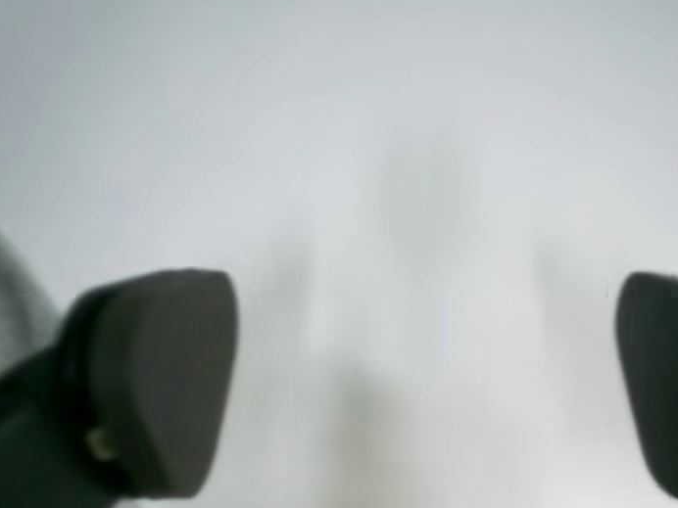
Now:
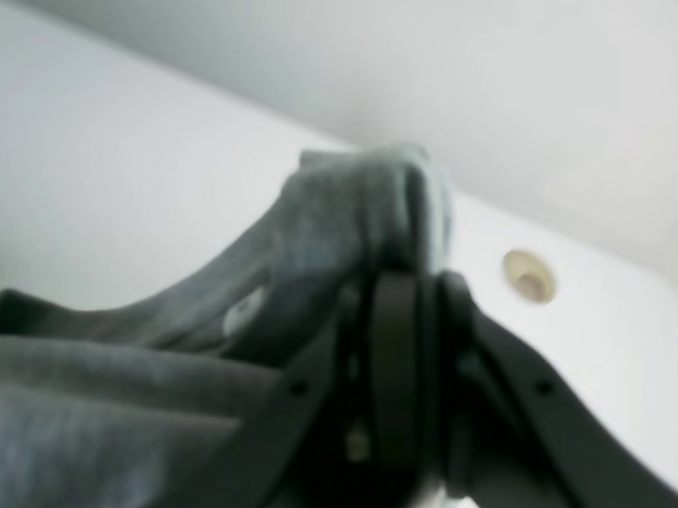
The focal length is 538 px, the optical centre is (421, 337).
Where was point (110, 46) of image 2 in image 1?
out of view
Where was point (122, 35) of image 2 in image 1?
out of view
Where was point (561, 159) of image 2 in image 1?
out of view
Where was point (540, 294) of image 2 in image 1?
out of view
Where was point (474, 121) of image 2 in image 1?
out of view
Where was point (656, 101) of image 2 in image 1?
out of view
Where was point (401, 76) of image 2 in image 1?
out of view
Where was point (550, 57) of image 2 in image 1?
out of view
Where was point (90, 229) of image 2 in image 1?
out of view
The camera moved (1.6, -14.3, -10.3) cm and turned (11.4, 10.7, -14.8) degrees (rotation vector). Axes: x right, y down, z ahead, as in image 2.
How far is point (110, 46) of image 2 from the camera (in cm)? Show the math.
In image 1: out of view, so can't triangulate
Estimated depth ≈ 43.5 cm
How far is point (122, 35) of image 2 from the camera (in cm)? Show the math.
In image 1: out of view, so can't triangulate
Estimated depth ≈ 44.9 cm
